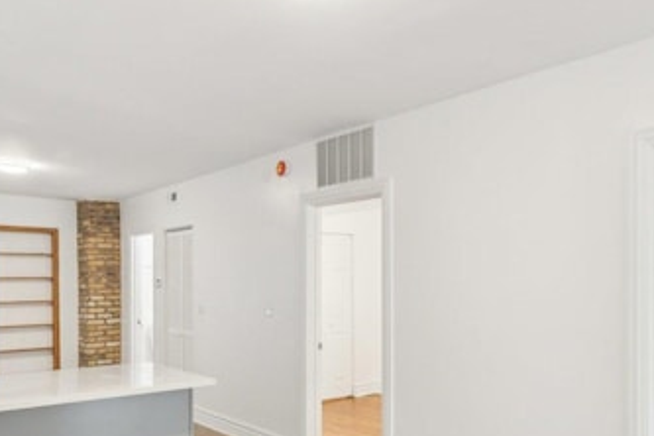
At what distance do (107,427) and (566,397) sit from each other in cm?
234

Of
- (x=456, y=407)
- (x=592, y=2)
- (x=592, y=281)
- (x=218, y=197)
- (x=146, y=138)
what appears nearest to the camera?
(x=592, y=2)

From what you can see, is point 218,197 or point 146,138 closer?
point 146,138

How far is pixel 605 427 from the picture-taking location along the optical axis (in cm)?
277

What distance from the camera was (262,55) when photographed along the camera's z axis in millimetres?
3011

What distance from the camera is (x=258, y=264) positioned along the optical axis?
5.24 meters

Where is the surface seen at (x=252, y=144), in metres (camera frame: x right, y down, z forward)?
(-0.58, -0.56, 4.83)

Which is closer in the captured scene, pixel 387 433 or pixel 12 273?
pixel 387 433

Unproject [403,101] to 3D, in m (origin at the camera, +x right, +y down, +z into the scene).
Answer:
(0.46, -0.68, 3.72)

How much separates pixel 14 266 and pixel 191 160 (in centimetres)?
360

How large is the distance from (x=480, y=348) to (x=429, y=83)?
149 centimetres

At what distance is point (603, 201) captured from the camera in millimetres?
2904

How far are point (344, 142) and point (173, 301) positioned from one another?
10.6ft

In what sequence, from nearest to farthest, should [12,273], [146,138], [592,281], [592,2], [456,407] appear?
[592,2] → [592,281] → [456,407] → [146,138] → [12,273]

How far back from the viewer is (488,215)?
340 centimetres

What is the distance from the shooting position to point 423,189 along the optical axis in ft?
12.4

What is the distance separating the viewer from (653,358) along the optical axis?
8.71ft

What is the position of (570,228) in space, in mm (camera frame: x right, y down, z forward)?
(1201, 61, 3012)

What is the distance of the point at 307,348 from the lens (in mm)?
4626

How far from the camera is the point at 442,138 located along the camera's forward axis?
145 inches

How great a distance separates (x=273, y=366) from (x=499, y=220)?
248 centimetres

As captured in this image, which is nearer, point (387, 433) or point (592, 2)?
point (592, 2)

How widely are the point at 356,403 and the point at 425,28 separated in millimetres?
5312
